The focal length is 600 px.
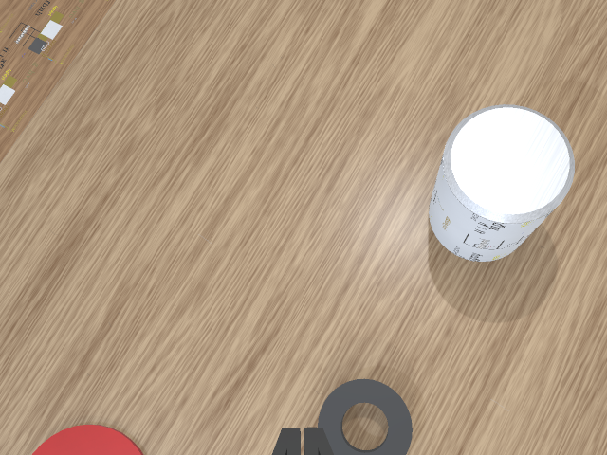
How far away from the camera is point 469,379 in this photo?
0.420 metres

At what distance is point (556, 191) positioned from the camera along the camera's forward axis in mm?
337

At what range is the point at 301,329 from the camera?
0.443m

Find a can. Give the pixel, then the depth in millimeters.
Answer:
[499,181], 343 millimeters

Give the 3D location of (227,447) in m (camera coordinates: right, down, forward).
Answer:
(-0.054, 0.157, 0.427)

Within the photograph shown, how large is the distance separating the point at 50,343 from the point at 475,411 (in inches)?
12.58

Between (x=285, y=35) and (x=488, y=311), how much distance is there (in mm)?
280

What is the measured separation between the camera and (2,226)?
49.5cm

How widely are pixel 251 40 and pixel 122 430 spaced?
1.083 ft

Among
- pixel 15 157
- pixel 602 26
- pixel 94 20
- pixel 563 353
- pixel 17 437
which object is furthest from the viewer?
pixel 94 20

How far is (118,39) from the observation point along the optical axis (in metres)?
0.531

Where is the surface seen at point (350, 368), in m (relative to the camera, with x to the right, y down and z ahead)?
(0.034, 0.101, 0.432)

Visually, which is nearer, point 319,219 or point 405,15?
point 319,219

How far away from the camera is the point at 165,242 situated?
0.474 m

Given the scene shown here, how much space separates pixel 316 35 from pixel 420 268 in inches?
8.54

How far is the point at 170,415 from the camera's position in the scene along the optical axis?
437mm

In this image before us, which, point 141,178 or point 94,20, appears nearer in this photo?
point 141,178

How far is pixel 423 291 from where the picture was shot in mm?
440
